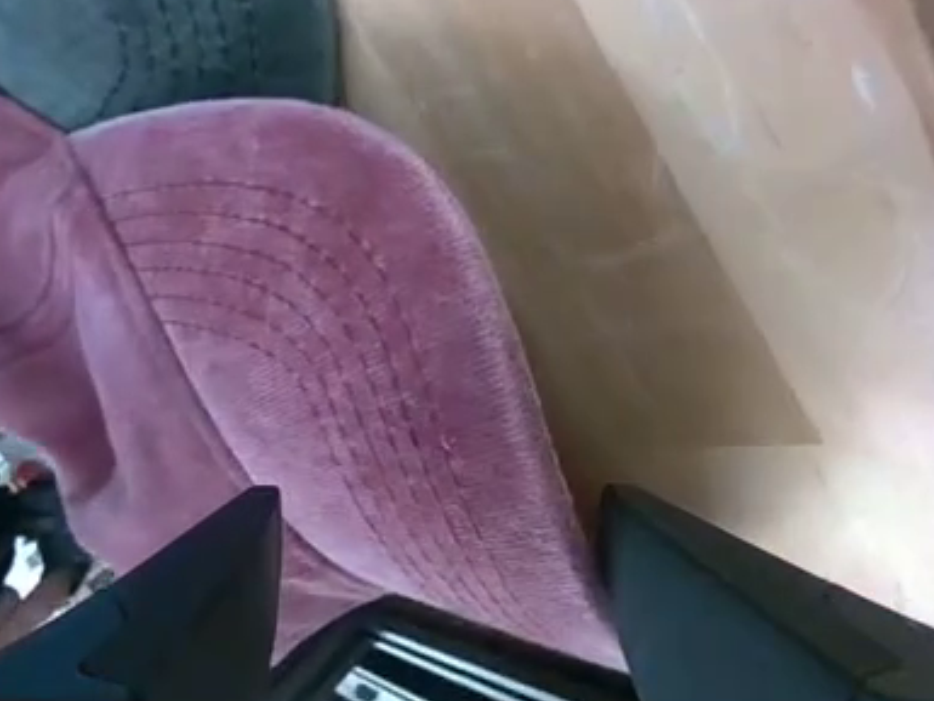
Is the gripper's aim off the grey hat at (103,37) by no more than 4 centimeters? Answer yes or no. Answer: No.
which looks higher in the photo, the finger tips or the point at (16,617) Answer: The finger tips.
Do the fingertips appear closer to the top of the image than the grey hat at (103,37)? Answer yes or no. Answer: No.
